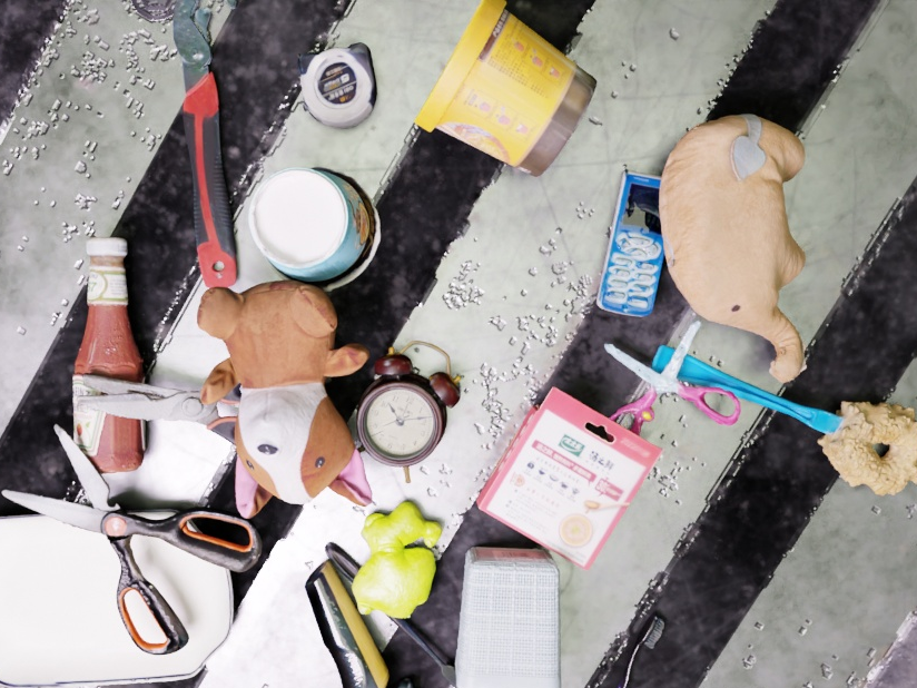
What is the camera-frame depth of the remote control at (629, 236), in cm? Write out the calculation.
Edge pixels: (652, 176), (622, 315)
Real size across the view ≈ 12.4 cm
Apparent size = sqrt((652 - 622)^2 + (315 - 176)^2) = 142 px
Focal length ≈ 1020 px
Depth = focal length * real size / apparent size = 1020 * 12.4 / 142 = 89.1 cm
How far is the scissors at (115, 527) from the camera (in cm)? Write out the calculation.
Edge pixels: (2, 490), (182, 648)
Real size across the view ≈ 20.9 cm
Apparent size = sqrt((182 - 2)^2 + (648 - 490)^2) = 240 px
Depth = focal length * real size / apparent size = 1020 * 20.9 / 240 = 88.8 cm
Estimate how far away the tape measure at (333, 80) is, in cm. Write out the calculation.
Edge pixels: (338, 47), (338, 129)
Real size across the view ≈ 7.0 cm
Apparent size = 129 - 47 = 82 px
Depth = focal length * real size / apparent size = 1020 * 7.0 / 82 = 87.1 cm
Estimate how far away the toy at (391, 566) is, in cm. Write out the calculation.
Edge pixels: (409, 500), (388, 616)
Real size across the view ≈ 10.7 cm
Apparent size = sqrt((409 - 388)^2 + (616 - 500)^2) = 118 px
Depth = focal length * real size / apparent size = 1020 * 10.7 / 118 = 92.5 cm
